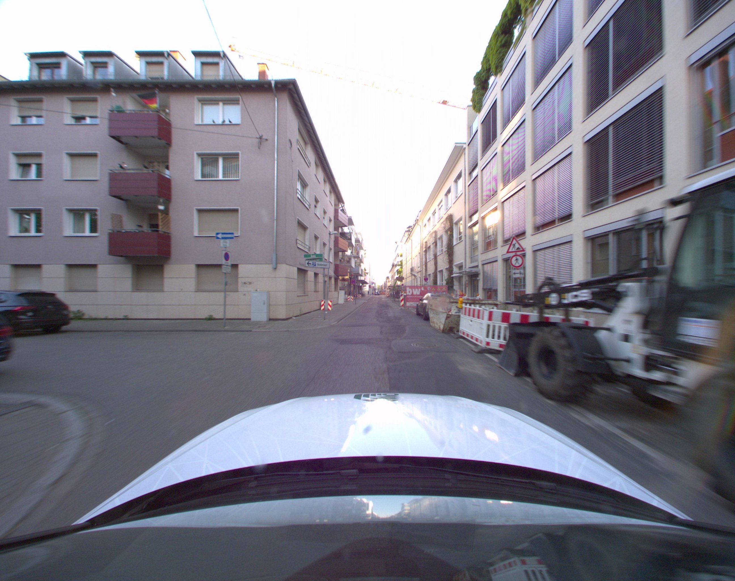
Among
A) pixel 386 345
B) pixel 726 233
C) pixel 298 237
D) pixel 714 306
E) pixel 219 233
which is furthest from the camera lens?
pixel 298 237

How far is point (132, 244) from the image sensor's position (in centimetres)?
1284

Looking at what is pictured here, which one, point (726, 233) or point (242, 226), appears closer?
point (726, 233)

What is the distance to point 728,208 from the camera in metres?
2.25

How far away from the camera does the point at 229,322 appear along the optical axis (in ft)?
42.7

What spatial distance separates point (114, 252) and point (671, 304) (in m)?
18.1

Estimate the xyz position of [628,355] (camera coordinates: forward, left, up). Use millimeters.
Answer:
(3352, -3124, -798)

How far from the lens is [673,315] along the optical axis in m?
2.63

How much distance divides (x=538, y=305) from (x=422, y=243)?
133 feet

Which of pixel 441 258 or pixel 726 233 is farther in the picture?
pixel 441 258

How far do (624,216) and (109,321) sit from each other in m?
19.1

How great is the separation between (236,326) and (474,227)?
17673mm

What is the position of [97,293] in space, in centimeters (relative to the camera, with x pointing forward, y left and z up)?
(1377, 1377, -22)

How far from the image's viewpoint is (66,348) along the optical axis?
7471 mm

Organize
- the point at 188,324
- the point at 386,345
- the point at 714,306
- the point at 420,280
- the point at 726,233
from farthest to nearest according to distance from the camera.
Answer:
the point at 420,280 → the point at 188,324 → the point at 386,345 → the point at 714,306 → the point at 726,233

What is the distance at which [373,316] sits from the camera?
16219 mm

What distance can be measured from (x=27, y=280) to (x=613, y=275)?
76.2 ft

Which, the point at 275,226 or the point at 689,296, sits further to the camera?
the point at 275,226

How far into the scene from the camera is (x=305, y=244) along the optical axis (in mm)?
17823

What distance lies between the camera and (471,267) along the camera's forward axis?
2141cm

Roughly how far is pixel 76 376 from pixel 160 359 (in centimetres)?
133

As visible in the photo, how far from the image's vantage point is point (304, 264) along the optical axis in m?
16.7

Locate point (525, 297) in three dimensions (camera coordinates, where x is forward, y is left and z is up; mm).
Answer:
(5738, -3187, -184)
